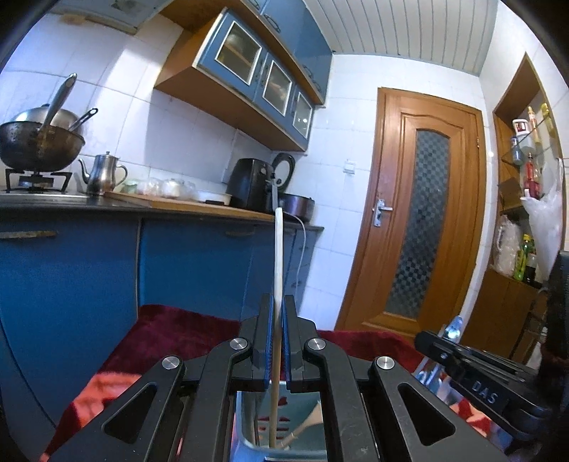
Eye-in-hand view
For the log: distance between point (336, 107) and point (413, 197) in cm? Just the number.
88
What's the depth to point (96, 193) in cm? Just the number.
57
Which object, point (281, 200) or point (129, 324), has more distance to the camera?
point (281, 200)
